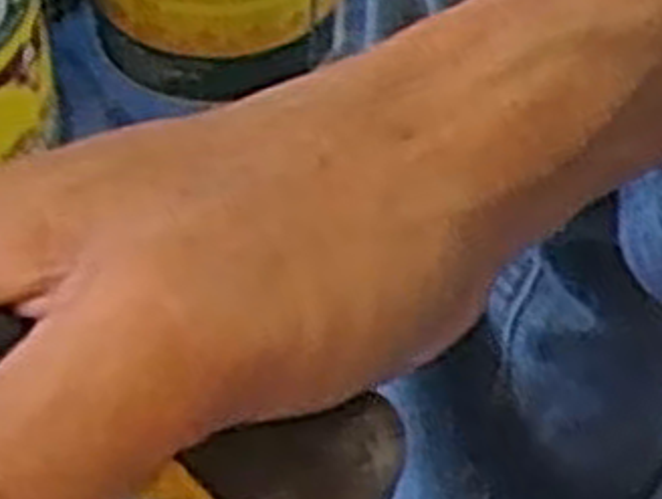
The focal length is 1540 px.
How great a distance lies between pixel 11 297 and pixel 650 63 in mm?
105

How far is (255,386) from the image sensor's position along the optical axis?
19.4 cm

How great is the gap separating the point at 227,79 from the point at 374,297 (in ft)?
2.54

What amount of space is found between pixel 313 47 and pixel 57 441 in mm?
805

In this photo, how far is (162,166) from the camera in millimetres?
209

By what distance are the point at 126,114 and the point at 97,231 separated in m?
0.81

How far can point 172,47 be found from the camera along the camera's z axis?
94.4cm

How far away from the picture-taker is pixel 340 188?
0.21 m

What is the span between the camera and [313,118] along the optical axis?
21.7cm

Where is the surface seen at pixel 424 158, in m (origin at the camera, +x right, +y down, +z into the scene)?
(0.013, -0.013, 0.217)

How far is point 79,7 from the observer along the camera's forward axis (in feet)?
3.37

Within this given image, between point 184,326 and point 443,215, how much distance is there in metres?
0.04

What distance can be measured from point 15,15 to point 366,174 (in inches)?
25.51

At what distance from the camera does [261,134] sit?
0.21 metres

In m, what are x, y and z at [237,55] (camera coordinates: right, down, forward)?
(-0.058, -0.120, 0.954)

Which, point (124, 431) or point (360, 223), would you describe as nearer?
point (124, 431)

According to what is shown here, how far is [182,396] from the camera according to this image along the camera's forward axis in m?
0.19

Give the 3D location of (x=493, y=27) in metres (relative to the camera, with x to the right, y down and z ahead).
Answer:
(0.025, -0.034, 0.234)

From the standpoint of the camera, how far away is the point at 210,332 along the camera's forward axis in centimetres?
18.7

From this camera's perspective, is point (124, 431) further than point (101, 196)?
No
